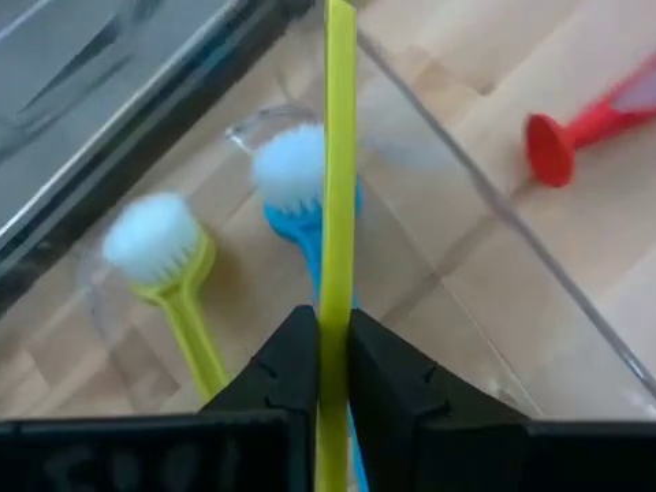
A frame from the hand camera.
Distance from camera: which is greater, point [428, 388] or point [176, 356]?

point [176, 356]

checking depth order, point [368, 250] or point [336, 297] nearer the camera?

point [336, 297]

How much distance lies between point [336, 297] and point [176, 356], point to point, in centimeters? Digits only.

15.7

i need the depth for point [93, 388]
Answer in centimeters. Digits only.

22.4

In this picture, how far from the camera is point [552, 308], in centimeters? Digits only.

21.1

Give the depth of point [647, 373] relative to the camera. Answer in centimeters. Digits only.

19.8

